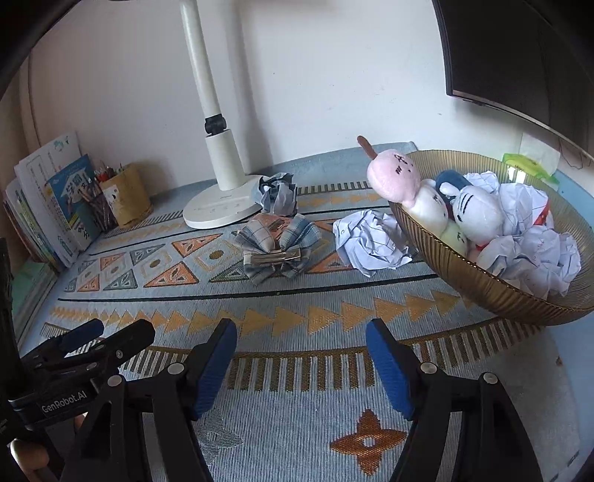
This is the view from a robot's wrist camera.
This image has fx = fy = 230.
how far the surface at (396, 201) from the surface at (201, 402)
About 0.150 meters

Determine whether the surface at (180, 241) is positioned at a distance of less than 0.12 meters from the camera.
No

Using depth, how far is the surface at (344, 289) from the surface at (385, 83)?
About 0.361 meters

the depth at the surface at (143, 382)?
About 0.062 meters

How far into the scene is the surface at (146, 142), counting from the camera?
About 0.356 meters

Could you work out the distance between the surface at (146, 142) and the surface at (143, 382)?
About 0.495 meters

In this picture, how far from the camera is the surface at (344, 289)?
About 0.187 meters

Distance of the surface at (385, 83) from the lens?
About 0.284 meters

